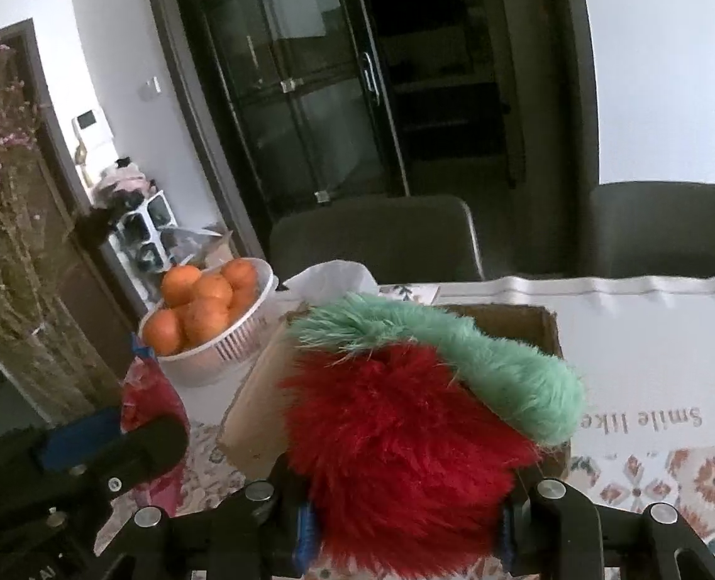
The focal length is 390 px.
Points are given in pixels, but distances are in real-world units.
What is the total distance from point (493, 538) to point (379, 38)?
148.9 centimetres

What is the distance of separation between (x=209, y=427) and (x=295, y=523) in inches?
18.17

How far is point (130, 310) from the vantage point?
186.5 cm

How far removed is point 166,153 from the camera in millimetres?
1591

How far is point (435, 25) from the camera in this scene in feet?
3.876

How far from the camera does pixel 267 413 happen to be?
309 mm

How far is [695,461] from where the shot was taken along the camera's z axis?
0.777 ft

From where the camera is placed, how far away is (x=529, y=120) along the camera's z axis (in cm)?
129.2

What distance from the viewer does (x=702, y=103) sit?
0.793 metres

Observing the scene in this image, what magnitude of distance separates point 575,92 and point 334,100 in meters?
0.876

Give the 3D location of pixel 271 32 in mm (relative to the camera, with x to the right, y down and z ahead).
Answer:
(-368, -1017, 1261)

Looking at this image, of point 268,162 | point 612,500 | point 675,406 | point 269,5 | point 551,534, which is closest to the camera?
point 551,534

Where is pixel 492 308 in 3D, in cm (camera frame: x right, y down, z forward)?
(10.2, 1.4, 28.3)

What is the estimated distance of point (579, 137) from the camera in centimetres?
109.8

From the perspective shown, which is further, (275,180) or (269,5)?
(275,180)

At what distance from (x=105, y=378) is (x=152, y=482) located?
37.0cm

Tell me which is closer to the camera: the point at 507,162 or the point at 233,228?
the point at 507,162

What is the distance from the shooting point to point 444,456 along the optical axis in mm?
72

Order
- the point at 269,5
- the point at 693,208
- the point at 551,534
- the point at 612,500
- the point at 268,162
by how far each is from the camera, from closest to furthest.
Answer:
the point at 551,534
the point at 612,500
the point at 693,208
the point at 269,5
the point at 268,162

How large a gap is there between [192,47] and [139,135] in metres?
0.500

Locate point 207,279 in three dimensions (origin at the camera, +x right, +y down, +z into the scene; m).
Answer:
(-0.232, -0.019, 0.566)

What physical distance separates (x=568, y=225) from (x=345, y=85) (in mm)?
1085

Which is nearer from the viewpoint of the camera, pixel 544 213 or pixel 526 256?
pixel 544 213
